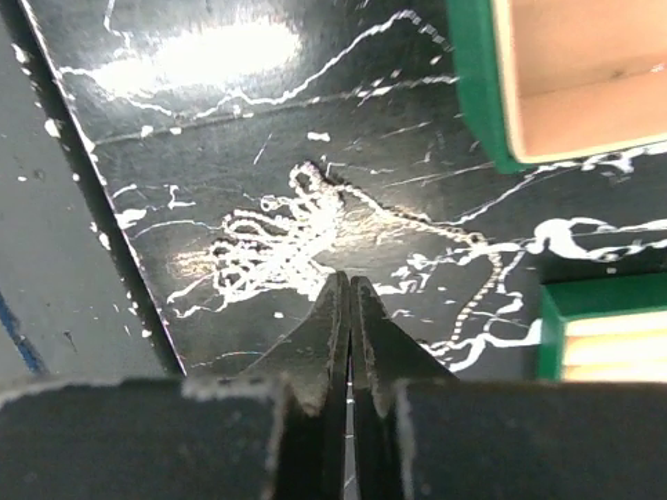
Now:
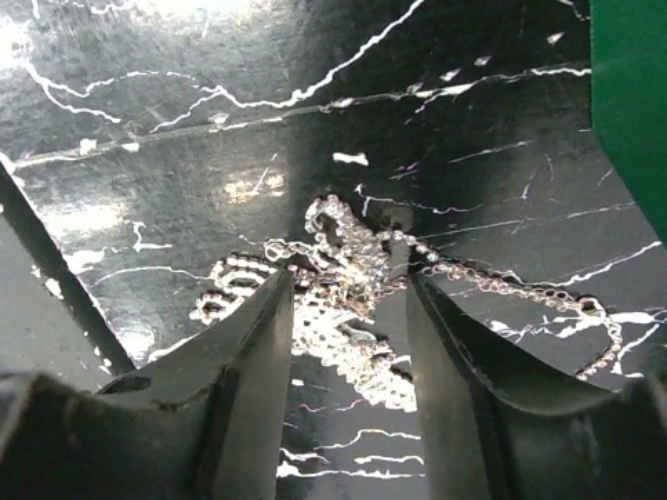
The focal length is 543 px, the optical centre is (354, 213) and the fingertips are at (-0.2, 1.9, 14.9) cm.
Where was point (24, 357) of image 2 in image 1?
[69, 303]
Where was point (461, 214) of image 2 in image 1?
[389, 173]
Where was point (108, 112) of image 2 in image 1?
[164, 107]
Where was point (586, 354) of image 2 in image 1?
[479, 277]
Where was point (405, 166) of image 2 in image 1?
[352, 141]
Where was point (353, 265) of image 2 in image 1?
[320, 212]
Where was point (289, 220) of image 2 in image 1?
[277, 181]
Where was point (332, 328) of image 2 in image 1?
[305, 262]
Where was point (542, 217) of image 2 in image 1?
[439, 174]
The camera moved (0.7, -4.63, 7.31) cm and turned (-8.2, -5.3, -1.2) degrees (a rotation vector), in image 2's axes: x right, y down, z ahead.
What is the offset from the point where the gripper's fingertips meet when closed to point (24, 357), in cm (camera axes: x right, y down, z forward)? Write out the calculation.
Same point in image 1: (69, 303)
Lens distortion: small
With the camera's turn undone = (69, 303) rotated by (8.2, 5.3, 1.2) degrees = (132, 217)
Disparity in y = 217 - 357 = -140 px
Pixels from centre = 217 - 213 = 4 px
Depth = (focal length · move down - pixels from centre · move ahead) / disparity = (543 · (-4.63) - 4 · 7.31) / (-140) = (-2514.09 - 29.24) / (-140) = -2543.33 / (-140) = 18.2 cm
Right of the camera ≈ -11.3 cm
Down from the camera ≈ 4.9 cm
From the fingertips = (right, down, depth) - fingertips = (-11.3, 4.9, 18.2) - (-0.2, 1.9, 14.9) = (-11.1, 3.0, 3.3) cm
Between the fingers? no
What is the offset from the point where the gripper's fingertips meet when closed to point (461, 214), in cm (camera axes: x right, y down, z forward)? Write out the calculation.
Same point in image 1: (389, 173)
Lens distortion: small
With the camera's turn undone = (389, 173) rotated by (8.2, 5.3, 1.2) degrees = (443, 94)
Disparity in y = 94 - 214 = -120 px
Pixels from centre = 94 - 213 = -119 px
Depth = (focal length · move down - pixels from centre · move ahead) / disparity = (543 · (-4.63) - (-119) · 7.31) / (-120) = (-2514.09 - (-869.89)) / (-120) = -1644.2 / (-120) = 13.7 cm
Right of the camera = (x - centre x) · depth / focal length = (461 - 354) · 13.7 / 543 = 2.7 cm
Down from the camera = (y - centre y) · depth / focal length = (214 - 213) · 13.7 / 543 = 0.0 cm
From the fingertips = (right, down, depth) - fingertips = (2.7, 0.0, 13.7) - (-0.2, 1.9, 14.9) = (2.9, -1.9, -1.2) cm
Between the fingers? no
